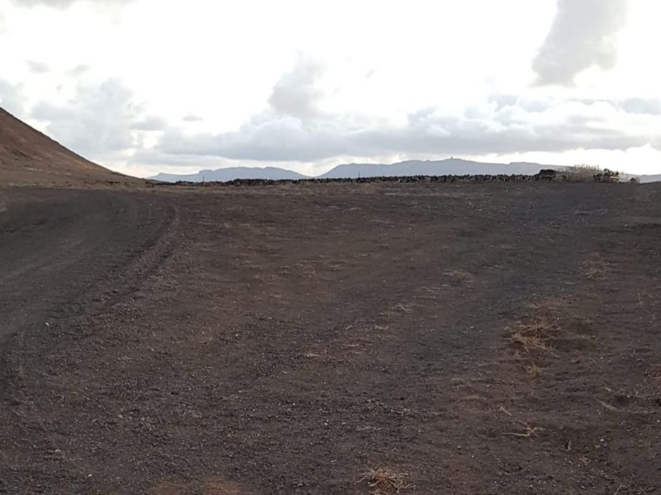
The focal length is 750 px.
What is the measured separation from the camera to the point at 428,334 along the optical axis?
24.5ft

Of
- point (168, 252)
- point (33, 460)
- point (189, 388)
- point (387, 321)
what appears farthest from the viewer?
point (168, 252)

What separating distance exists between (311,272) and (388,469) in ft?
17.6

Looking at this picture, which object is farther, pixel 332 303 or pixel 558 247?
pixel 558 247

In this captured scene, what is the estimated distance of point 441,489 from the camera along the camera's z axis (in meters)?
4.50

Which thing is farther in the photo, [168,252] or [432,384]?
[168,252]

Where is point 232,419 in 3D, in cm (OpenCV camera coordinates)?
(-72, 127, 552)

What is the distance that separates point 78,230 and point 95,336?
5883 millimetres

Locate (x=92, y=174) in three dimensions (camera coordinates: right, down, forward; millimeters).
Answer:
(-8793, -2696, 27517)

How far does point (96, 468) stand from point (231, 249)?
6454mm

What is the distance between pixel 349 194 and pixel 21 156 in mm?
18641

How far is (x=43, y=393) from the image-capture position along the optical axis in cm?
582

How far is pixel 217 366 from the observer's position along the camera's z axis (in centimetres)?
655

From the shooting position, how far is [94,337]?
23.2ft

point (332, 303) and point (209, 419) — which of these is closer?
point (209, 419)

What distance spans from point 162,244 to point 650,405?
293 inches

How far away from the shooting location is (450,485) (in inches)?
179

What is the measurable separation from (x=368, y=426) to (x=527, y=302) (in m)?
3.75

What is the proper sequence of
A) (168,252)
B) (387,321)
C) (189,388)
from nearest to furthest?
(189,388)
(387,321)
(168,252)

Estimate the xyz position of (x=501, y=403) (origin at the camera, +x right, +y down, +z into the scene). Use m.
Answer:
(1.32, 1.21, 5.79)

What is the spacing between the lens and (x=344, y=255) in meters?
11.0

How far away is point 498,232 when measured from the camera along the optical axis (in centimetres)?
1295

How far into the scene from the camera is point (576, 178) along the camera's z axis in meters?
22.4
